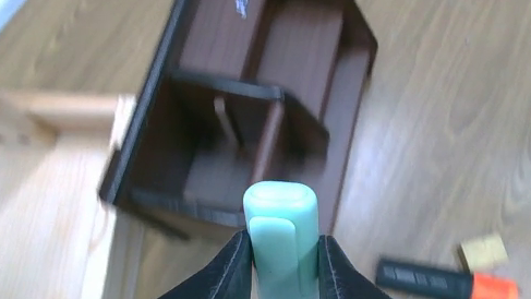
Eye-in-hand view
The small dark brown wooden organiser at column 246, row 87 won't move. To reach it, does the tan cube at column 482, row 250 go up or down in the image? up
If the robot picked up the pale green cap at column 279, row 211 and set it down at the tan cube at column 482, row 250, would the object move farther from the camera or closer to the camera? farther
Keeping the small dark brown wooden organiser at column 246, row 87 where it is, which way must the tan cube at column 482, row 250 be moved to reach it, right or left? left
